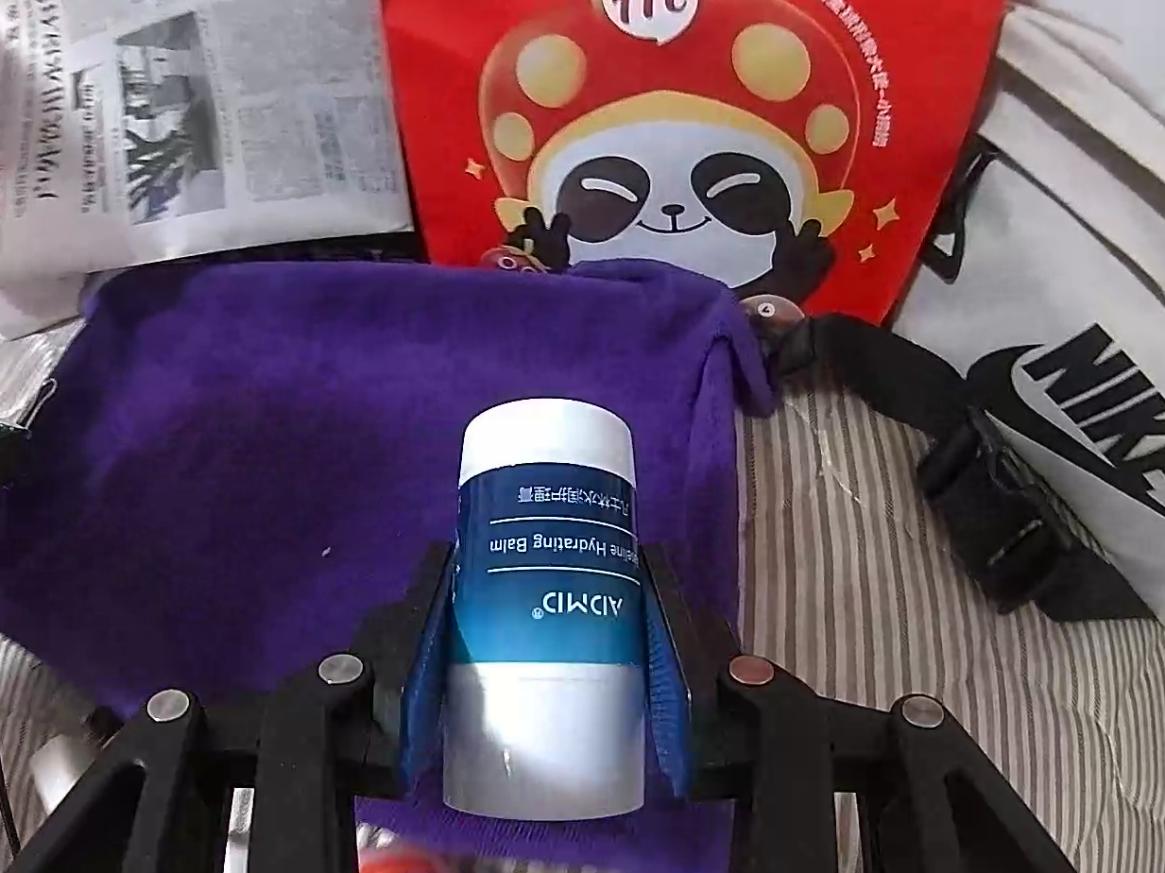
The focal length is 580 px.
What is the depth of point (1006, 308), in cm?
18.3
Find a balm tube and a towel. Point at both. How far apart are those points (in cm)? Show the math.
Balm tube: at (546, 606), depth ≈ 8.8 cm
Towel: at (242, 461), depth ≈ 23.0 cm
Offset in the image plane ≈ 13.3 cm
Depth offset = 23.0 − 8.8 = 14.2 cm
Total distance = √(offset in the image plane² + depth offset²) = √(13.3² + 14.2²) = 19.5 cm
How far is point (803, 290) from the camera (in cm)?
23.8
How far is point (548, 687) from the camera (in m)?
0.08
